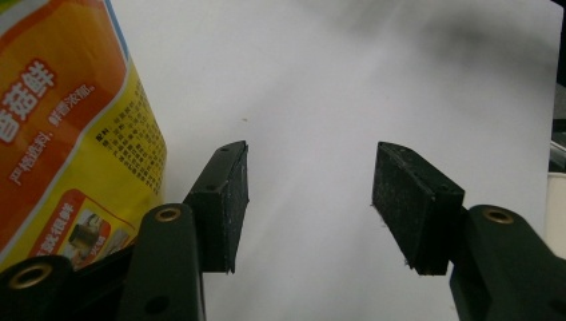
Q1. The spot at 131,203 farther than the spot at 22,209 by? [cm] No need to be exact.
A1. 4 centimeters

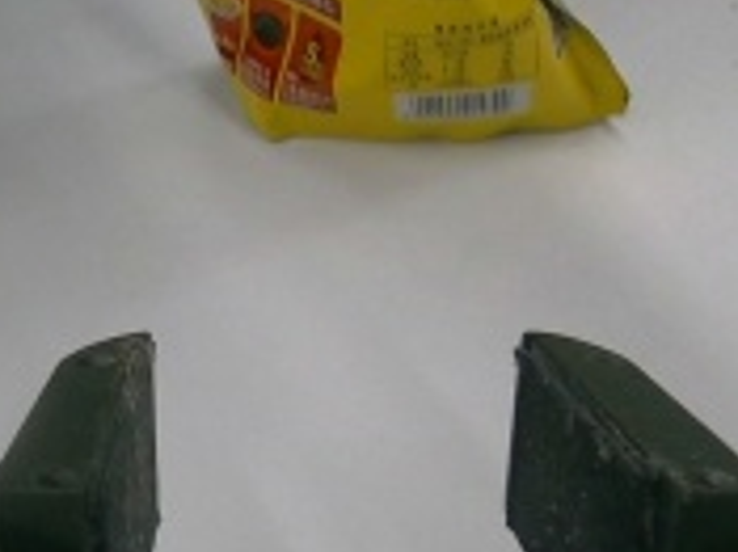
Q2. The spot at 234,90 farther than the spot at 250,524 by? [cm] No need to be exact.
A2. 9 centimeters

